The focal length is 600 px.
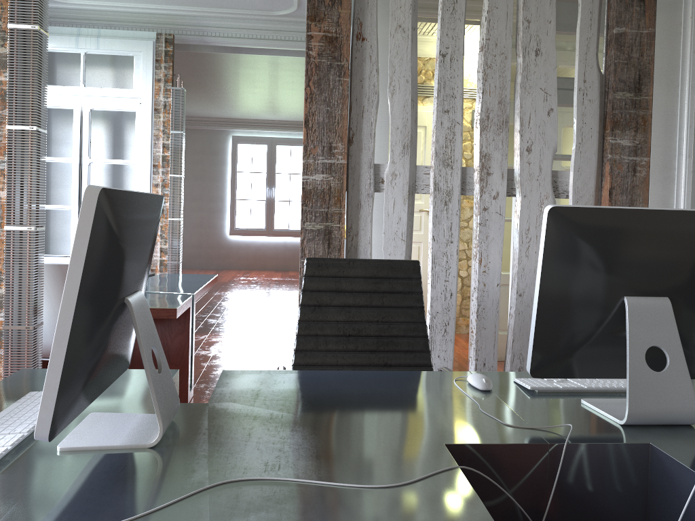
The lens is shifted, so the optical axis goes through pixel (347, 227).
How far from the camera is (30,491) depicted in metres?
0.94

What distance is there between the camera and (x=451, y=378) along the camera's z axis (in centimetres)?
167

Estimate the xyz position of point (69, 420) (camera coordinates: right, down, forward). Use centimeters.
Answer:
(-48, 33, 103)

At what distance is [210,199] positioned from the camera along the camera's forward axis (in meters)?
12.0

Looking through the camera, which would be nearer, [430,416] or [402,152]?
[430,416]

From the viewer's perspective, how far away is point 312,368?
204cm

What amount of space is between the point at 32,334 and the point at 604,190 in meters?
2.42

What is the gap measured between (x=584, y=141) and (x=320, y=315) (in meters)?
1.37

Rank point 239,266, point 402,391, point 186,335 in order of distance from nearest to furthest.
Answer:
point 402,391, point 186,335, point 239,266

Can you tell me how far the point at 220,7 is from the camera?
5393 millimetres

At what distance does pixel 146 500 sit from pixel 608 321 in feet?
3.44

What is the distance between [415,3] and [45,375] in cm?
193

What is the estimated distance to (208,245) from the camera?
12011mm

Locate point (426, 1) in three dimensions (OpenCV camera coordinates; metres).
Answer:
(0.63, -1.80, 4.79)

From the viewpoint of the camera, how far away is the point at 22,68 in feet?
7.79

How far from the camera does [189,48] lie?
6.07m

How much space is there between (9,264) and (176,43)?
3927 mm

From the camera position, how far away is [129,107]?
5461 millimetres

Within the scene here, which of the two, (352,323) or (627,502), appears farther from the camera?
(352,323)

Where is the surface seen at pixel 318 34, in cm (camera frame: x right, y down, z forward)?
(-12, -77, 240)

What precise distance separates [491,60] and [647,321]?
1463mm

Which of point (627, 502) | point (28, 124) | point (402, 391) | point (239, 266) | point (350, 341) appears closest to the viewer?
point (627, 502)

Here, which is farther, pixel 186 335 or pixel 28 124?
pixel 186 335
